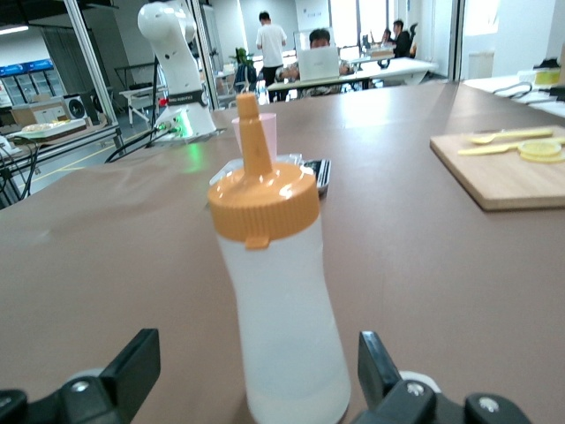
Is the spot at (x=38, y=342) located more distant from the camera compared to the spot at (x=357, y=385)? yes
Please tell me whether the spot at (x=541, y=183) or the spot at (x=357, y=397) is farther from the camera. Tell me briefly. the spot at (x=541, y=183)
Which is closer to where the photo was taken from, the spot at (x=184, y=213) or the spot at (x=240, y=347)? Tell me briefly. It's the spot at (x=240, y=347).
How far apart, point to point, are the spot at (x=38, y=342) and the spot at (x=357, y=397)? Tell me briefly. Best guess: 29.6 cm.
